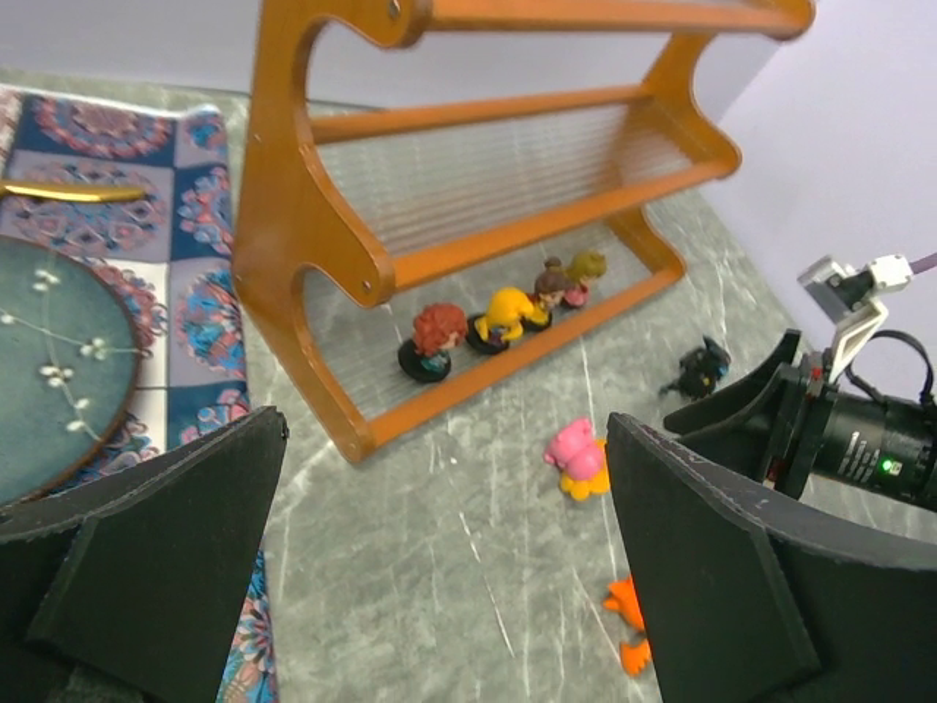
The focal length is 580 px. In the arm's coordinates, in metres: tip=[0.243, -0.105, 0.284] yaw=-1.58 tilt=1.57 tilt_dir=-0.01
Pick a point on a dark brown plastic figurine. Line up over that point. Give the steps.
Dark brown plastic figurine: pixel (551, 284)
Going straight down, the gripper lands at: (288, 645)
Offset right in the image ≈ 0.163 m
Offset up in the image ≈ 0.305 m
Image right, in the arm's axes = (cos(yaw), sin(yaw)) = (cos(-1.58), sin(-1.58)) = (-0.009, -1.000)
Image up, in the arm's axes = (-sin(yaw), cos(yaw)) = (1.000, -0.009)
Move = offset right · image right + offset up · image up = 0.163 · (-0.009, -1.000) + 0.305 · (1.000, -0.009) = (0.304, -0.166) m
New position = tip + move = (0.243, -0.105) + (0.304, -0.166) = (0.547, -0.271) m
Distance to move = √(0.304² + (-0.166)²) = 0.346 m
Lined up to begin with (within 0.02 m)? 0.346 ≥ 0.02, so no
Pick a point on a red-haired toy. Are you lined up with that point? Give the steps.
Red-haired toy: pixel (441, 328)
Going straight down, the gripper lands at: (288, 645)
Offset right in the image ≈ 0.060 m
Offset up in the image ≈ 0.213 m
Image right, in the arm's axes = (cos(yaw), sin(yaw)) = (cos(-1.58), sin(-1.58)) = (-0.009, -1.000)
Image up, in the arm's axes = (-sin(yaw), cos(yaw)) = (1.000, -0.009)
Move = offset right · image right + offset up · image up = 0.060 · (-0.009, -1.000) + 0.213 · (1.000, -0.009) = (0.212, -0.062) m
New position = tip + move = (0.243, -0.105) + (0.212, -0.062) = (0.455, -0.167) m
Distance to move = √(0.212² + (-0.062)²) = 0.221 m
Lined up (within 0.02 m)? 0.221 ≥ 0.02, so no
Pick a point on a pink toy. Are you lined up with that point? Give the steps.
Pink toy: pixel (574, 453)
Going straight down, the gripper lands at: (288, 645)
Offset right in the image ≈ 0.195 m
Offset up in the image ≈ 0.158 m
Image right, in the arm's axes = (cos(yaw), sin(yaw)) = (cos(-1.58), sin(-1.58)) = (-0.009, -1.000)
Image up, in the arm's axes = (-sin(yaw), cos(yaw)) = (1.000, -0.009)
Move = offset right · image right + offset up · image up = 0.195 · (-0.009, -1.000) + 0.158 · (1.000, -0.009) = (0.156, -0.196) m
New position = tip + move = (0.243, -0.105) + (0.156, -0.196) = (0.399, -0.301) m
Distance to move = √(0.156² + (-0.196)²) = 0.251 m
Lined up (within 0.02 m)? 0.251 ≥ 0.02, so no
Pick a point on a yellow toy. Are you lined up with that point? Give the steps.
Yellow toy: pixel (492, 330)
Going straight down, the gripper lands at: (288, 645)
Offset right in the image ≈ 0.115 m
Offset up in the image ≈ 0.253 m
Image right, in the arm's axes = (cos(yaw), sin(yaw)) = (cos(-1.58), sin(-1.58)) = (-0.009, -1.000)
Image up, in the arm's axes = (-sin(yaw), cos(yaw)) = (1.000, -0.009)
Move = offset right · image right + offset up · image up = 0.115 · (-0.009, -1.000) + 0.253 · (1.000, -0.009) = (0.252, -0.117) m
New position = tip + move = (0.243, -0.105) + (0.252, -0.117) = (0.495, -0.222) m
Distance to move = √(0.252² + (-0.117)²) = 0.278 m
Lined up (within 0.02 m)? 0.278 ≥ 0.02, so no
